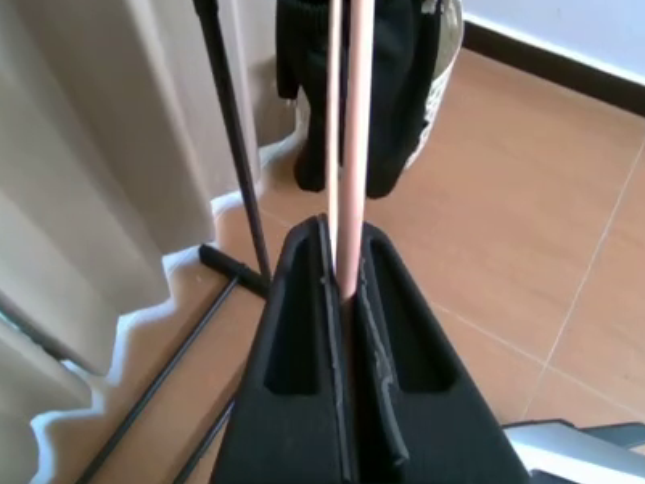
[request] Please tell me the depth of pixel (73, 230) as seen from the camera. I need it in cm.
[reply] 87.0 centimetres
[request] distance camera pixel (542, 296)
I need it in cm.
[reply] 118.9 centimetres
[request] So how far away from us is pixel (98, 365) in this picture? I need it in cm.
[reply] 102.9 centimetres
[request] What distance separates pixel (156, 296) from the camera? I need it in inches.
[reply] 45.5 inches
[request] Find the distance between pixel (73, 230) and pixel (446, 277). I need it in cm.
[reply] 79.8 centimetres
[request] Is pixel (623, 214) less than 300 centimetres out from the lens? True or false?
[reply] true
